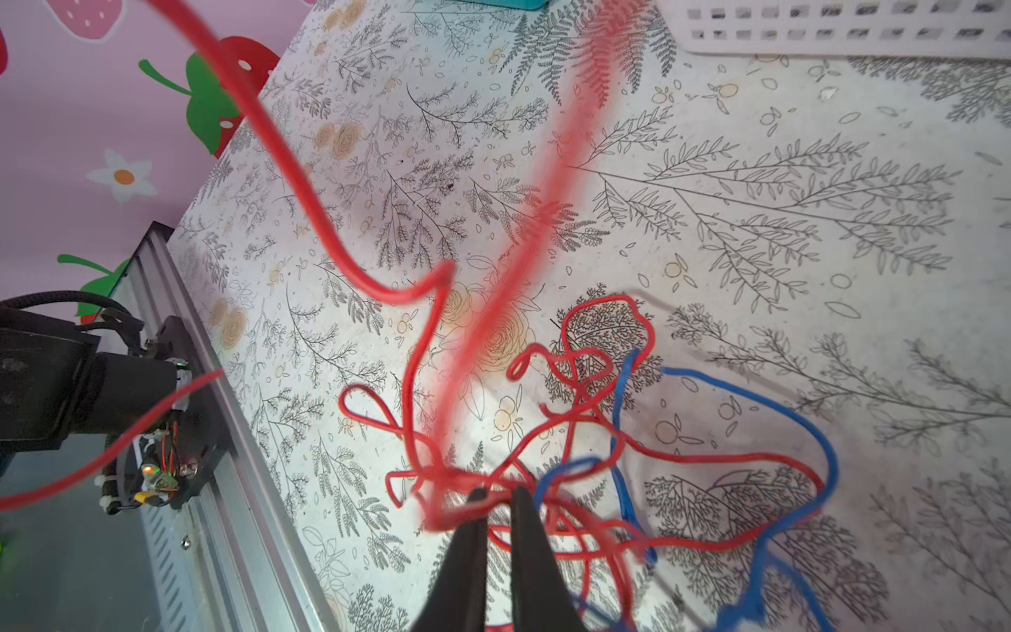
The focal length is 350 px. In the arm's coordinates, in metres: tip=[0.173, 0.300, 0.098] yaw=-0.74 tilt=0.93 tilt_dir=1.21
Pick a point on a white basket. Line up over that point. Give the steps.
White basket: at (802, 27)
Spot straight below the gripper: (577, 486)
Gap right in the picture ~ 0.120 m
Gap up in the picture ~ 0.172 m
Picture right, in the arm's axes = (cos(yaw), sin(yaw)) = (cos(-0.74), sin(-0.74)) = (0.738, -0.674)
Picture up, in the arm's axes = (-sin(yaw), cos(yaw)) = (0.674, 0.738)
Move = gap right * picture right + gap up * picture up = 0.120 * (0.738, -0.674) + 0.172 * (0.674, 0.738) = (0.204, 0.046) m
Target = tip + move = (0.173, 0.300) + (0.204, 0.046) = (0.377, 0.346) m
Length of the move = sqrt(0.204**2 + 0.046**2) = 0.209 m
Already lined up (within 0.02 m)? 0.209 >= 0.02, so no
